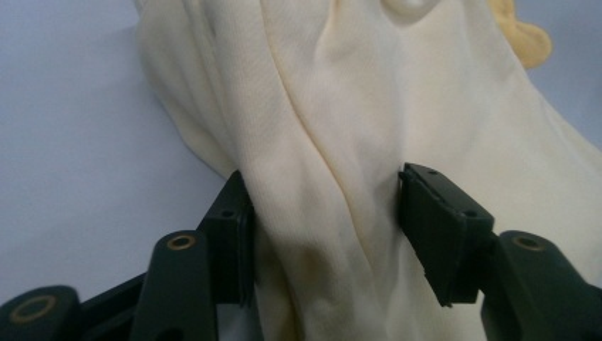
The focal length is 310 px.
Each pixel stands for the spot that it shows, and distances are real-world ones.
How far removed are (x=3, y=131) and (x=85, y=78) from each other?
2.9 cm

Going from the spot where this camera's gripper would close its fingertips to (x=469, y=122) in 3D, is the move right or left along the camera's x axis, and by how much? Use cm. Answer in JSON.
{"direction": "right", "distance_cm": 4.9}

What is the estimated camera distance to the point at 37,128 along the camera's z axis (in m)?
0.097

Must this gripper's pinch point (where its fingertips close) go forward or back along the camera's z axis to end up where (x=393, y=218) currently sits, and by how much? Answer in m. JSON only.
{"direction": "back", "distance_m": 0.025}

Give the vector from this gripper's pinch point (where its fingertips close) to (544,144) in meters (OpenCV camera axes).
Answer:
(0.082, -0.017, 0.001)

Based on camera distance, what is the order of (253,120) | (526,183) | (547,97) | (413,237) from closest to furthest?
(253,120) → (413,237) → (526,183) → (547,97)

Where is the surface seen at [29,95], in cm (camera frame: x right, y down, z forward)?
(-8.9, -2.5, 10.0)

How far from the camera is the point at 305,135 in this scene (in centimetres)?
6.6

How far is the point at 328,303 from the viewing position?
0.209 feet

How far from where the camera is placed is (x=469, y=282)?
0.067 meters

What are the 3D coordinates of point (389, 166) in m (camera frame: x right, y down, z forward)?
(0.025, -0.001, 0.087)

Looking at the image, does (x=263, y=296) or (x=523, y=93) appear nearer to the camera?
(x=263, y=296)

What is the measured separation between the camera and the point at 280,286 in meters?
0.067

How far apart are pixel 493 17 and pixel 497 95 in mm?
31

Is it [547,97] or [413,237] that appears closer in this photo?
[413,237]

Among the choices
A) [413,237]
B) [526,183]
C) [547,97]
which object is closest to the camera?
[413,237]

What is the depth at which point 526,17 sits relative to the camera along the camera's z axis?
0.799ft

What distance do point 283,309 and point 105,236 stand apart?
0.061m

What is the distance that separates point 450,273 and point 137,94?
0.378 ft

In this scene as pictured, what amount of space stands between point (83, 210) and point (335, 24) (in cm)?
9.0

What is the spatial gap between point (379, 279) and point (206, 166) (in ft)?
0.210

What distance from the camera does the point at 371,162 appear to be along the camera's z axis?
82 millimetres

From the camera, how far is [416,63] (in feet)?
0.335

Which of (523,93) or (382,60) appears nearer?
(382,60)

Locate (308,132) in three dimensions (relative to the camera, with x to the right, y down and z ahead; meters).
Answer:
(0.002, -0.008, 0.068)

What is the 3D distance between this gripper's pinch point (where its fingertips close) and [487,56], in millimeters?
80

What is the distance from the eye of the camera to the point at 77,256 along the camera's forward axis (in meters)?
0.087
